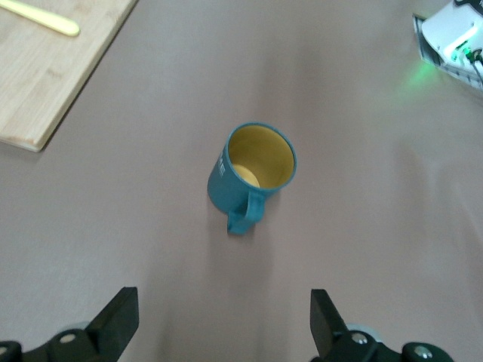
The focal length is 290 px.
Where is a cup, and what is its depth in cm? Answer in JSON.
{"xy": [255, 164], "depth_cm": 37.9}
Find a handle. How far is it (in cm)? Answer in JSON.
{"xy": [240, 222], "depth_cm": 32.8}
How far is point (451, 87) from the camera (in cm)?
71.5
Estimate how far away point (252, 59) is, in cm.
50.5
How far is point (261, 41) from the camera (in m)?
0.53
